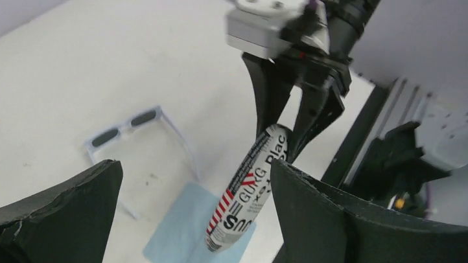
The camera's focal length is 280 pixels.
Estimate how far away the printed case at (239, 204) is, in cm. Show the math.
Real size ≈ 15.6 cm
Edges: (212, 251), (286, 127)
Size in pixels = √((286 − 212)² + (251 − 127)²) = 144 px
Distance = focal length × real size ÷ size in pixels = 280 × 15.6 ÷ 144 = 30.3 cm
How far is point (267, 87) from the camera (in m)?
0.262
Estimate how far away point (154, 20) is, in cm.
64.3
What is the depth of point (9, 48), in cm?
56.3
